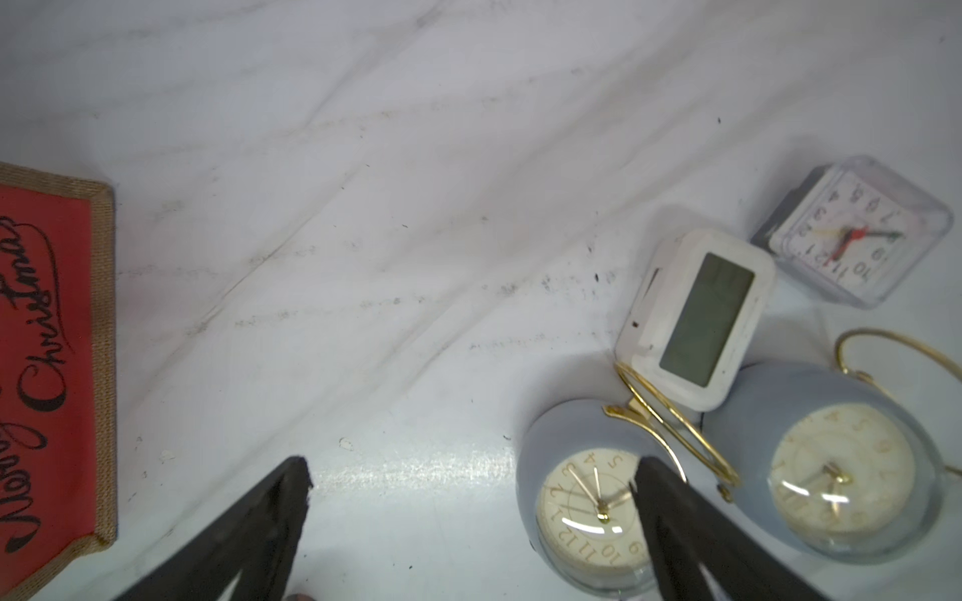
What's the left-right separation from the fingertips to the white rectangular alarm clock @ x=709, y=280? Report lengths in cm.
12.9 cm to the right
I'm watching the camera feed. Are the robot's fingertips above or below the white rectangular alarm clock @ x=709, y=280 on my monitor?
below
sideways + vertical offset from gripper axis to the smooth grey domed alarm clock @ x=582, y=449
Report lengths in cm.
5.6 cm to the right; 5.6 cm down
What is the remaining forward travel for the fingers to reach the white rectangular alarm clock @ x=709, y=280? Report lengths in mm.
around 104 mm
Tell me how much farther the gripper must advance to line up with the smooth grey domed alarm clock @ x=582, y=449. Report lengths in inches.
around 2.2 in
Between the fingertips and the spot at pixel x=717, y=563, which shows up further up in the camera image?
the fingertips
